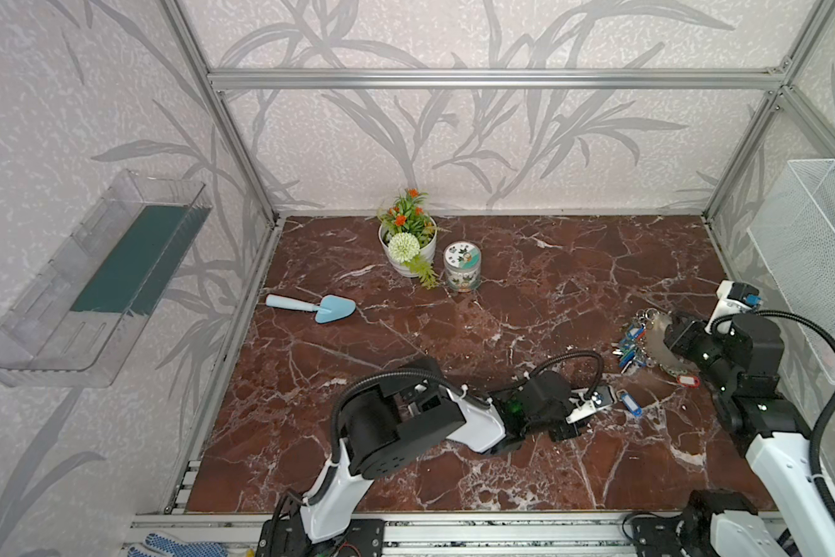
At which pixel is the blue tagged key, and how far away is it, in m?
(626, 399), 0.910 m
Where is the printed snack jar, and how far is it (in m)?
(463, 260), 1.034 m
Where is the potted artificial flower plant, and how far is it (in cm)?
(409, 236), 96.7 cm
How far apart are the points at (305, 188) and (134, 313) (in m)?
0.661
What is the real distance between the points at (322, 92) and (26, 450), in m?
0.779
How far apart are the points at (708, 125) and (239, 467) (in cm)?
122.4
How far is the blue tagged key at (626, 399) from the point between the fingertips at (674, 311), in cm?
21.1
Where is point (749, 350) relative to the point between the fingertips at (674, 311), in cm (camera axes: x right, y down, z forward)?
0.0, 2.2, -22.3
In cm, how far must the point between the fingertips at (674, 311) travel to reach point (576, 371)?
24.0
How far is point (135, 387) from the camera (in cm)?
78.8
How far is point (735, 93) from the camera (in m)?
1.024
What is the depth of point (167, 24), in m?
0.860
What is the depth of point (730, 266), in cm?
118.8
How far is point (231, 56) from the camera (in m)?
0.950
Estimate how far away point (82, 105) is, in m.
0.685
